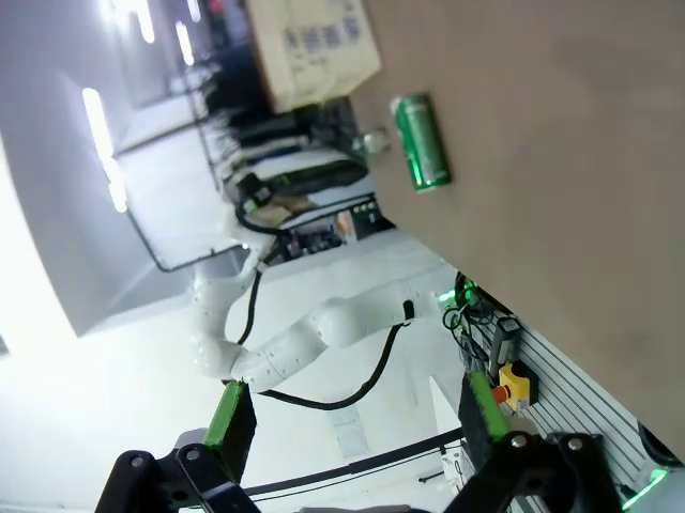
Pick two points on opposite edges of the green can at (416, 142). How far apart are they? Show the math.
Actual size ≈ 5.2 cm
Edge pixels: (403, 146), (439, 135)
Size in pixels = √((439 - 403)² + (146 - 135)²) = 38 px
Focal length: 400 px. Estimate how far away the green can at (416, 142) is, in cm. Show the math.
Depth = focal length × actual size / size in pixels = 400 × 5.2 / 38 = 54.7 cm
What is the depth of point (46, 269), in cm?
159.4
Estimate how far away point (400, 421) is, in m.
1.78
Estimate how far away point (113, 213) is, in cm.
197.6
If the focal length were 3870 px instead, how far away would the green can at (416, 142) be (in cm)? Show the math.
Depth = focal length × actual size / size in pixels = 3870 × 5.2 / 38 = 529.6 cm
